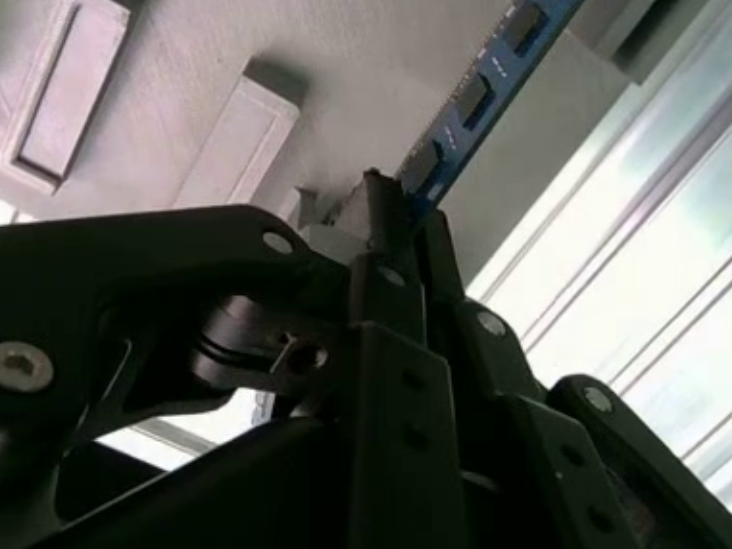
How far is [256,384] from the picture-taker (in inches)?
4.32

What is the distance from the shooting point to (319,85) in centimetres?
20.2

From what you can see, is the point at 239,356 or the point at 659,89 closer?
the point at 239,356

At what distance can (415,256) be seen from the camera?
0.462 feet

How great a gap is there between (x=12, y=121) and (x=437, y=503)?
0.542ft

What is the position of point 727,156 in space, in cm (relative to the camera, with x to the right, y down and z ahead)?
(10.3, -3.4, 22.0)

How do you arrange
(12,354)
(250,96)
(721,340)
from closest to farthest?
(12,354), (250,96), (721,340)

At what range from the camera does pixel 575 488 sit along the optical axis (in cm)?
8.8

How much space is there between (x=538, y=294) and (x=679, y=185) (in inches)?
2.06

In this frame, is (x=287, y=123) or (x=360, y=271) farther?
(x=287, y=123)

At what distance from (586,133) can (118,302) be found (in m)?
0.156

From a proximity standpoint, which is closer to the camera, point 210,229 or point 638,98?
point 210,229

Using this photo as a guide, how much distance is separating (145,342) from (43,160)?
125 millimetres

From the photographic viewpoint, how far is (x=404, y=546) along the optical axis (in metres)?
0.070

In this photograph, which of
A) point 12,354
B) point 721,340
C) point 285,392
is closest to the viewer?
point 12,354

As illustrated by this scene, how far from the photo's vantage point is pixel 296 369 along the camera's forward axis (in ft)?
0.353

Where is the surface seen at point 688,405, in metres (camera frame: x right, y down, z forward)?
(0.112, 0.046, 0.267)

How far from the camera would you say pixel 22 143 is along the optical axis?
19.7 centimetres

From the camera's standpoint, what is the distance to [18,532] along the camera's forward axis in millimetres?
67

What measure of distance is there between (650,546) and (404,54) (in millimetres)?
135

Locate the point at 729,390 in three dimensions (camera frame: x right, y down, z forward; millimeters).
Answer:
(124, 40, 264)

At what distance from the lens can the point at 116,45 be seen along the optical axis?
186 mm
